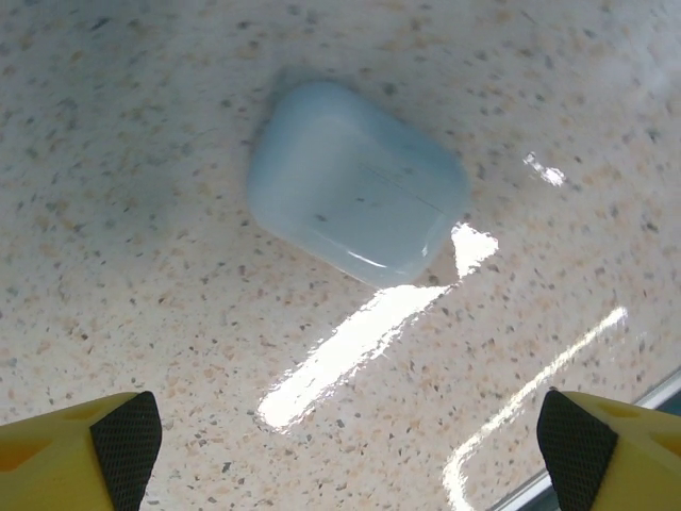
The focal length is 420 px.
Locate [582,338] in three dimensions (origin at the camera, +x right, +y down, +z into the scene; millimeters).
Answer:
(88, 29, 151)

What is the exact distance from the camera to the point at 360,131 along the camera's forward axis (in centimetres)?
10.8

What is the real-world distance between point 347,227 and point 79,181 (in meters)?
0.082

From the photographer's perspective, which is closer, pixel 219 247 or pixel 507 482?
pixel 219 247

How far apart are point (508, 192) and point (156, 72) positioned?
0.110 meters

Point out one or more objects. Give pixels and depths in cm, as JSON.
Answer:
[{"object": "white charging case", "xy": [356, 181], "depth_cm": 11.0}, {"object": "speckled table", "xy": [128, 266], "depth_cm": 13.2}]

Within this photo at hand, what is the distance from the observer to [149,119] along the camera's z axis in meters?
0.119

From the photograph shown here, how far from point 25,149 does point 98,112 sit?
0.081 feet

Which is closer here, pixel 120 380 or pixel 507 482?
pixel 120 380

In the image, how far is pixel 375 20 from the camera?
0.377 ft

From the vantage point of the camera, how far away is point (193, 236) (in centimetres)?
13.1

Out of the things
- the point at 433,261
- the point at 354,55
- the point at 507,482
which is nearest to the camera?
the point at 354,55

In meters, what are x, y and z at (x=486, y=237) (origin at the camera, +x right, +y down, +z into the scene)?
(0.048, -0.007, 0.137)

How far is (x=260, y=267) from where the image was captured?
0.444ft

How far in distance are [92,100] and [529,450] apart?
0.647 feet

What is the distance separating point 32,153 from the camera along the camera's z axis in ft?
0.394

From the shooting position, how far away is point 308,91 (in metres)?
0.113

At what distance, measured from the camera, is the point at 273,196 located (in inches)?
4.44
